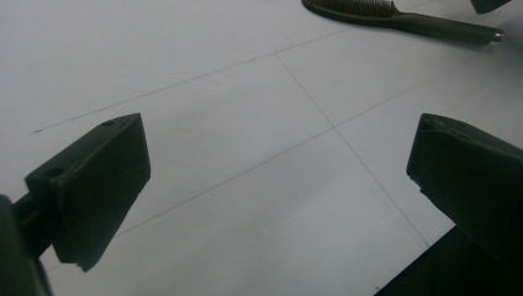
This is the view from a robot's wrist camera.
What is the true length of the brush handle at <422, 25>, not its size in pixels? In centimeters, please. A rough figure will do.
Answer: 12
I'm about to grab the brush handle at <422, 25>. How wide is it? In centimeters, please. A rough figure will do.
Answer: 2
